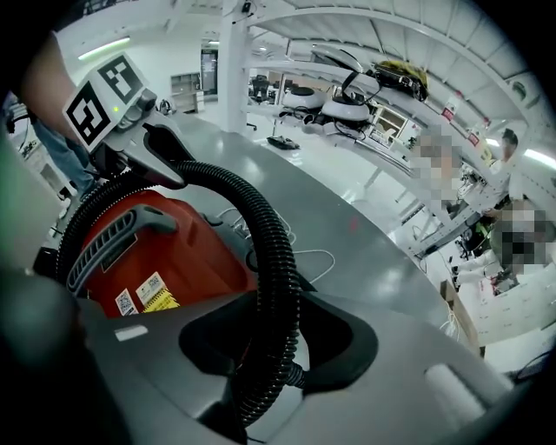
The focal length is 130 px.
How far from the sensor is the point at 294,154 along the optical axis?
1375mm

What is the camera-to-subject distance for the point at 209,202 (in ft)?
2.275

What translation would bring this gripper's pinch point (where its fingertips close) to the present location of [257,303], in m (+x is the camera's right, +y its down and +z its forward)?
(-0.009, 0.010, -0.009)

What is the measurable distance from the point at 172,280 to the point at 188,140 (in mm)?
1654

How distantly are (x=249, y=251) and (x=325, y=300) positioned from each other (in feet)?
0.498

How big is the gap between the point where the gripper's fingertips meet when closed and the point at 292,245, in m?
0.506

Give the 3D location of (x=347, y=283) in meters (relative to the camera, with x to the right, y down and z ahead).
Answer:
(0.318, 0.265, 0.535)

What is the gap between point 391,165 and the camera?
570 millimetres

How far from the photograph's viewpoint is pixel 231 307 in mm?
73

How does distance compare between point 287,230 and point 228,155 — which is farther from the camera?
point 228,155

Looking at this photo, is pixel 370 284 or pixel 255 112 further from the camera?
pixel 255 112

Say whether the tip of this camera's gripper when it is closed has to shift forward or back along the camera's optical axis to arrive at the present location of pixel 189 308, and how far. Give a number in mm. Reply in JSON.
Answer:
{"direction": "back", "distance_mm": 47}

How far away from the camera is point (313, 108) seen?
2.482ft

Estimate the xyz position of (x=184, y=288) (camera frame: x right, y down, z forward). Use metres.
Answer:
(-0.081, 0.055, 0.094)

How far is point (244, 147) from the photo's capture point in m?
1.088

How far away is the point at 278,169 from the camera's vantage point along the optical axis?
0.942 metres

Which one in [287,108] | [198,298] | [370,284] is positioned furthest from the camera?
[287,108]

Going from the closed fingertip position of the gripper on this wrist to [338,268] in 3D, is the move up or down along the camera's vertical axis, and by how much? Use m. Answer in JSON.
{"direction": "down", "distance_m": 0.149}

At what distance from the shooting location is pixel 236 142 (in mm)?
1143

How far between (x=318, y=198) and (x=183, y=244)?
817 millimetres

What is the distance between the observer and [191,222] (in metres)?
0.135

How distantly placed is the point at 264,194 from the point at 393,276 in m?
0.898

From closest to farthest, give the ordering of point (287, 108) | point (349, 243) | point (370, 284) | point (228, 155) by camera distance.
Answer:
point (370, 284) < point (349, 243) < point (287, 108) < point (228, 155)

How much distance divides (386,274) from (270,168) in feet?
3.354

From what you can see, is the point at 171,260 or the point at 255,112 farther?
the point at 255,112

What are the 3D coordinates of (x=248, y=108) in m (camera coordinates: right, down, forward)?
(-0.294, -1.171, 1.032)

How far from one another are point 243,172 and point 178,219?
0.838 metres
